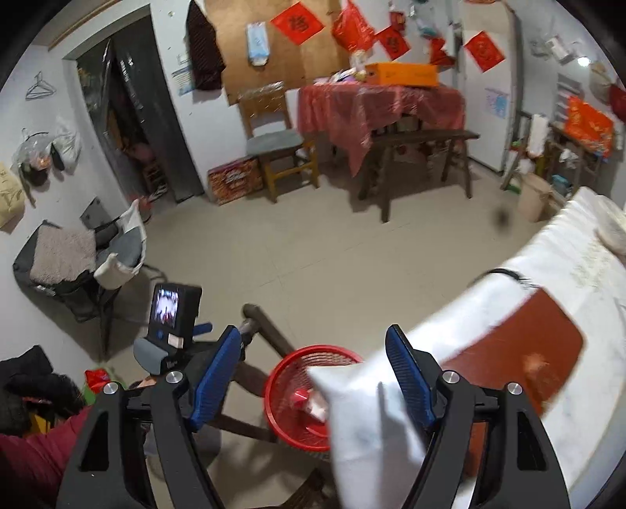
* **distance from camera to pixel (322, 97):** 1.25 m.
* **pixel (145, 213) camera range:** 1.98 m.
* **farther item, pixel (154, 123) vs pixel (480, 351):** Pixel (154, 123).
